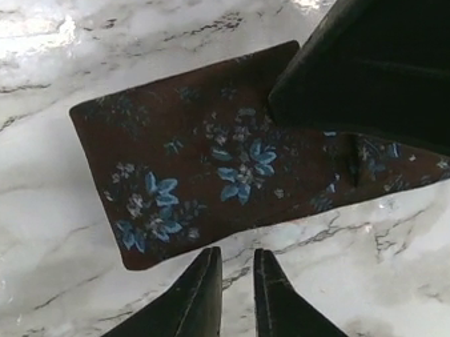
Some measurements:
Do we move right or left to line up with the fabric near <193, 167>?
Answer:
left
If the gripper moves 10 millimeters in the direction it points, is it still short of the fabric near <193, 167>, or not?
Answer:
Yes.
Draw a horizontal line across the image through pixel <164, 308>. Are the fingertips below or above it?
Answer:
Above.
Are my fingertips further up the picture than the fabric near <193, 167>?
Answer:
No.
